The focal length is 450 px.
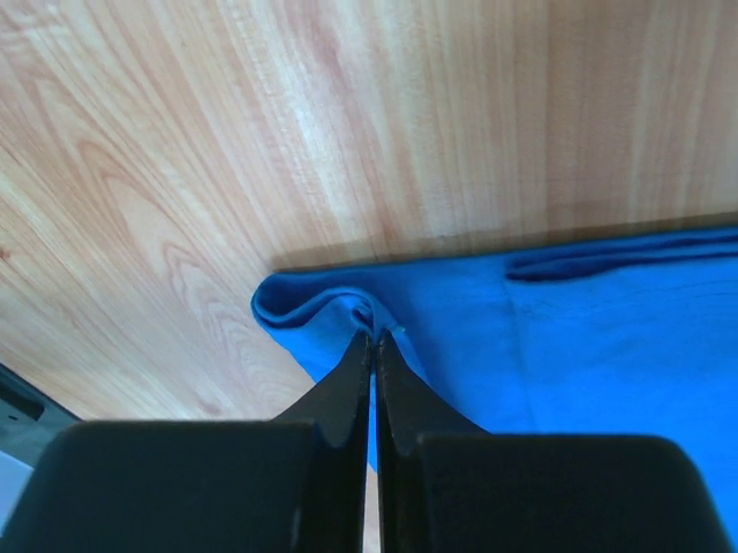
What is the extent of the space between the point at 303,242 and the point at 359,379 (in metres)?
0.07

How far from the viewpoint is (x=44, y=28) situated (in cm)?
11.3

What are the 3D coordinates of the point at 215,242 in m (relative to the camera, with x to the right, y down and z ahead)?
(-0.058, -0.013, 0.160)

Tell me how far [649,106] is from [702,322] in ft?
0.26

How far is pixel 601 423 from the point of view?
0.20 metres

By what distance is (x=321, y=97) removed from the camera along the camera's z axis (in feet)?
0.38

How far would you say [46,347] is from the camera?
23.7 cm

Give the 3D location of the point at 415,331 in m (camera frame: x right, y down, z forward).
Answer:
(0.015, 0.019, 0.169)

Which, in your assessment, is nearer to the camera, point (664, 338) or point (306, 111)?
point (306, 111)

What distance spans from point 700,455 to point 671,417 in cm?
4.0

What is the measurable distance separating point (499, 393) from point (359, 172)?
0.383ft

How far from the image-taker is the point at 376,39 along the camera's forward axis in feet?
0.34

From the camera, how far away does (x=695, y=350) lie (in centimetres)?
15.6

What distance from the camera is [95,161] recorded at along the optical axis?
142 mm

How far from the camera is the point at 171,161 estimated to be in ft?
0.45

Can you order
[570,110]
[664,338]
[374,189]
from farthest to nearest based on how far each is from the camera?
1. [664,338]
2. [374,189]
3. [570,110]

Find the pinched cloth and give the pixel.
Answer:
(346, 317)

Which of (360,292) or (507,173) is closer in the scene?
(507,173)
